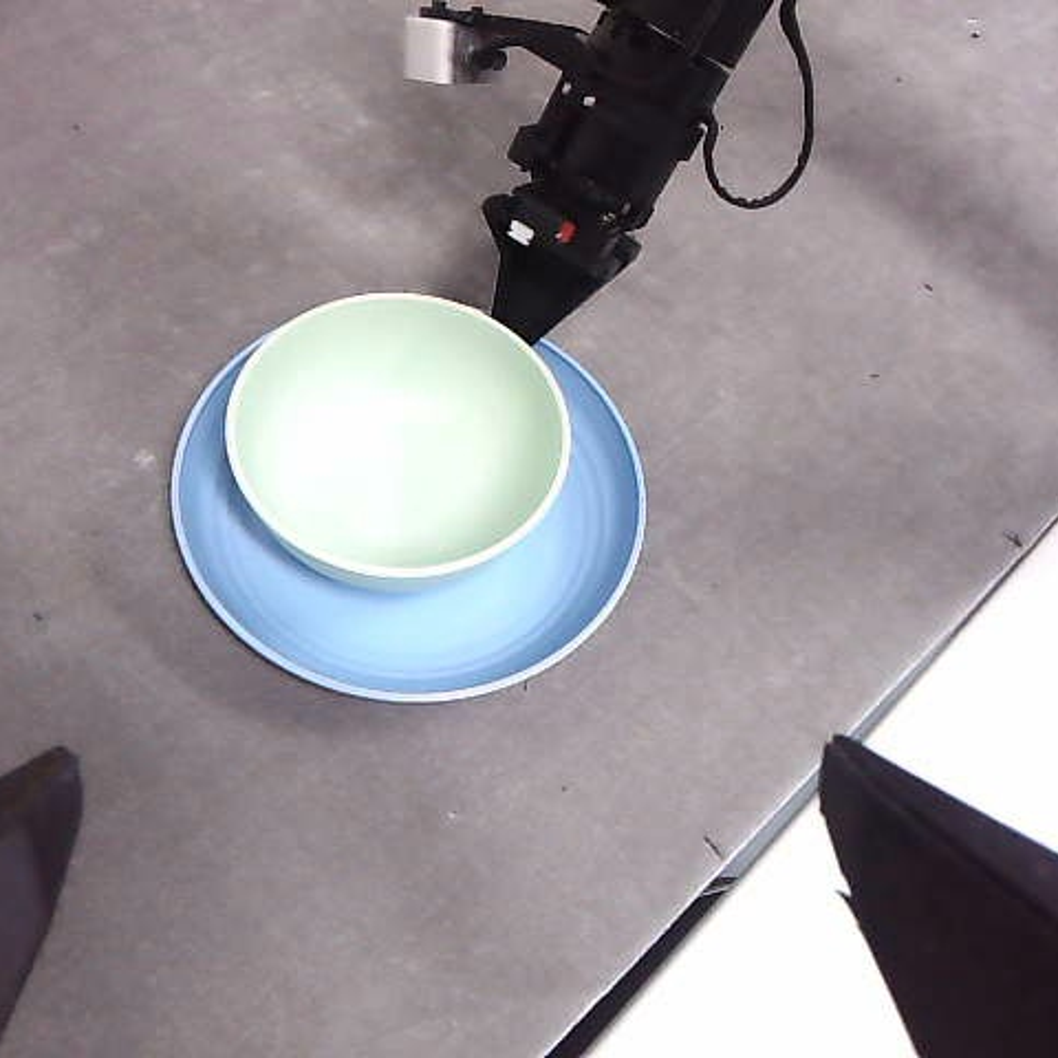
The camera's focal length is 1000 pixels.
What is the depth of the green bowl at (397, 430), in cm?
43.2
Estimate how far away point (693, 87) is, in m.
0.385
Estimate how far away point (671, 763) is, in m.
0.396
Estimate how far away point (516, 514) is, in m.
0.415
